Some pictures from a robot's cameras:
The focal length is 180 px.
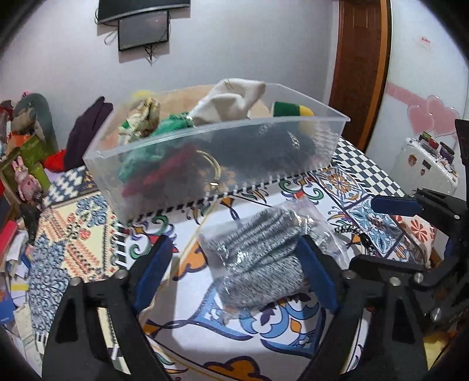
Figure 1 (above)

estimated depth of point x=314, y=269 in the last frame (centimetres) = 8.0
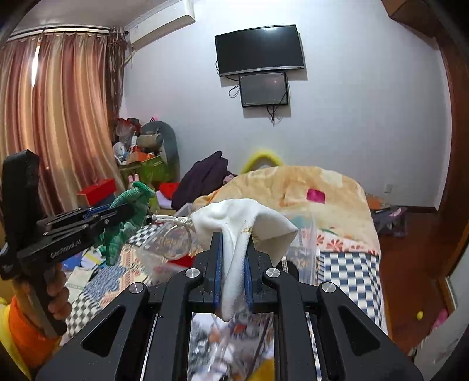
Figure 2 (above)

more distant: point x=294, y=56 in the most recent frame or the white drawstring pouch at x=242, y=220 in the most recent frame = point x=294, y=56 in the most recent frame
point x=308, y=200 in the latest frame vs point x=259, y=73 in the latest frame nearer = point x=308, y=200 in the latest frame
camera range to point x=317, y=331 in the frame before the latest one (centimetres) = 8.2
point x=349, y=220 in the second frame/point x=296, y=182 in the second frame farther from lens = point x=296, y=182 in the second frame
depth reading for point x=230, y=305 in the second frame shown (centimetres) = 8.2
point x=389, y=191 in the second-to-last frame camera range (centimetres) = 18.9
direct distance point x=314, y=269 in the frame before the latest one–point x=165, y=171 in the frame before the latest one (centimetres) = 11.9
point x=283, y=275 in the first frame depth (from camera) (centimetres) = 9.3
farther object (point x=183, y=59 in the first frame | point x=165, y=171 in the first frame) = point x=183, y=59 in the first frame
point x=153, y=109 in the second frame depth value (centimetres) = 174.1
